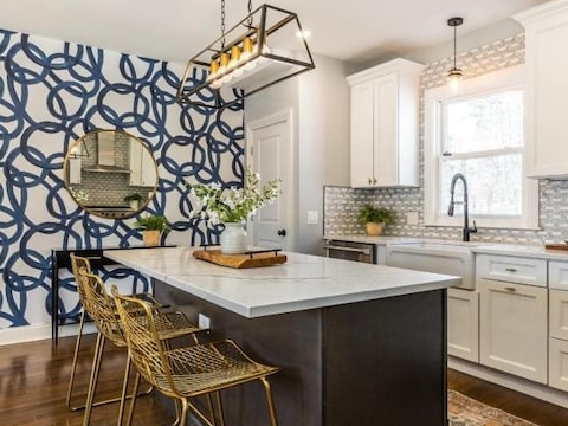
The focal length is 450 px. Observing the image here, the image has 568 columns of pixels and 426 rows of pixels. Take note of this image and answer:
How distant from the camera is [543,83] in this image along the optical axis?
292 cm

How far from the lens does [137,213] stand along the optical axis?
15.5ft

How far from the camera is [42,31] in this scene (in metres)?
4.08

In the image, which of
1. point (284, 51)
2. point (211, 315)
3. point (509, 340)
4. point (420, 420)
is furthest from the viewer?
point (284, 51)

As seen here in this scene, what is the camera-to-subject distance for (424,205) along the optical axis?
13.8ft

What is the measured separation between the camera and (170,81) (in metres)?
4.86

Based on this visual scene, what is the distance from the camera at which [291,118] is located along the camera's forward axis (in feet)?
14.7

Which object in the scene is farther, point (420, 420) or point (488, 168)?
point (488, 168)

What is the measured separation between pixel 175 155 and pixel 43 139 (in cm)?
123

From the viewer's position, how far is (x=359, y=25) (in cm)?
373

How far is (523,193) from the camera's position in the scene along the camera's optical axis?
342 centimetres

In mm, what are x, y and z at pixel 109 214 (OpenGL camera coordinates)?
(-1714, -15, -4579)

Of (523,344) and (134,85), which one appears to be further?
(134,85)

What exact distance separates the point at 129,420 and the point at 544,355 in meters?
2.35

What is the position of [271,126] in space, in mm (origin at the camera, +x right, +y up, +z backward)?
(-128, 929, -4845)

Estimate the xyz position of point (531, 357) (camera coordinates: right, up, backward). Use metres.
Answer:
(1.54, -0.90, -2.76)

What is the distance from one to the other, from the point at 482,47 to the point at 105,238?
386 centimetres

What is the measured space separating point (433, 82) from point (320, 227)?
1.74m

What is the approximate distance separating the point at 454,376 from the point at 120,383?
232 cm

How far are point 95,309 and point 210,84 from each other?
136cm

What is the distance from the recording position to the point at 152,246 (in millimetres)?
4351

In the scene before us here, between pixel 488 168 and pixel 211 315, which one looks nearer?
pixel 211 315

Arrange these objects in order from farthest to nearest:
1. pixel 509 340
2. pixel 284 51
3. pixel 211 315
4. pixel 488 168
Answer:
pixel 284 51, pixel 488 168, pixel 509 340, pixel 211 315
